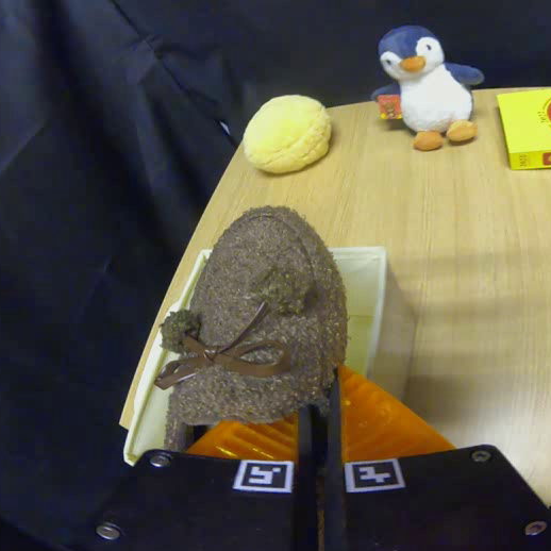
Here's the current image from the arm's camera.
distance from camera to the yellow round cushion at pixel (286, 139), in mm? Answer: 558
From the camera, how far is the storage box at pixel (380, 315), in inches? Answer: 9.1
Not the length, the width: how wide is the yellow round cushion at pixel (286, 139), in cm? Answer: 14.9
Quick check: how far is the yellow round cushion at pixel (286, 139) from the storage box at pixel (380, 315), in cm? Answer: 41.4
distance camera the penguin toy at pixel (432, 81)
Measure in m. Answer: 0.476
